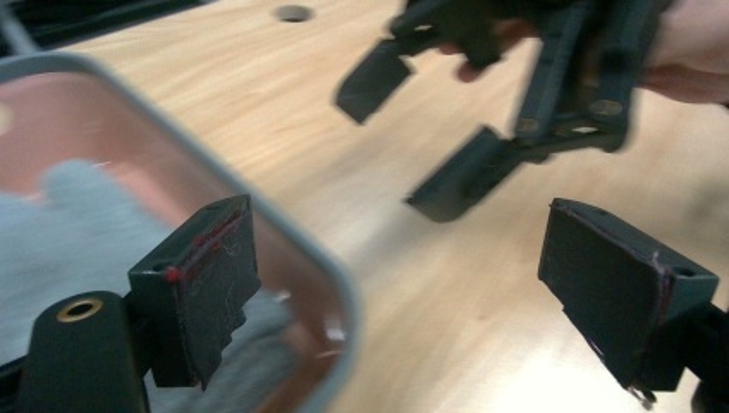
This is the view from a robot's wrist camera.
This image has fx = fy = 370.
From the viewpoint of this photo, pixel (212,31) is 43 centimeters away.
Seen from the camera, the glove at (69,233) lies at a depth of 18 centimeters.
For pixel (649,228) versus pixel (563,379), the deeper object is pixel (649,228).
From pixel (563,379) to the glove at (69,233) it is 27 centimeters.
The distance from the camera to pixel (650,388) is 7 centimeters.
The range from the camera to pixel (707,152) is 37 centimeters.
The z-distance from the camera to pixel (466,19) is 17 centimeters.
